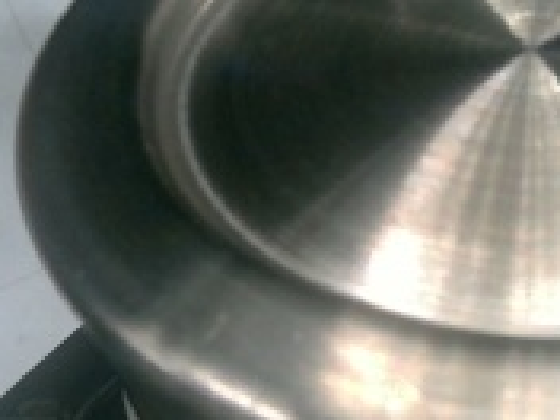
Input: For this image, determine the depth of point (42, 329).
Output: Roughly 9.3 inches
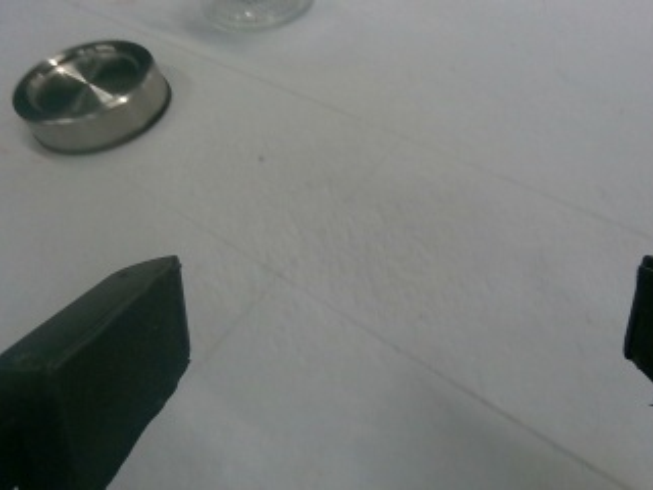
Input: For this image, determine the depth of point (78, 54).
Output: Roughly 10.1 inches
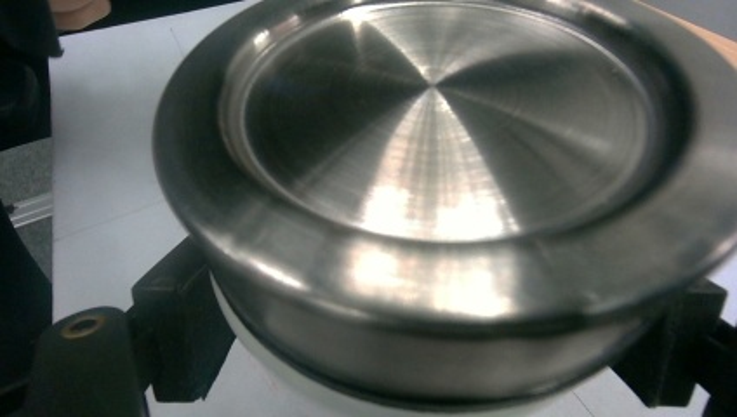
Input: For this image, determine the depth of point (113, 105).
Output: Roughly 11.5 inches
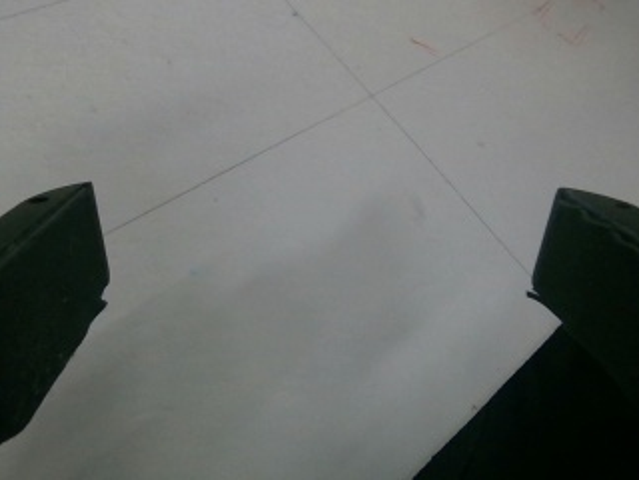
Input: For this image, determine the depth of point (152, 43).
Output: Roughly 6.2 inches
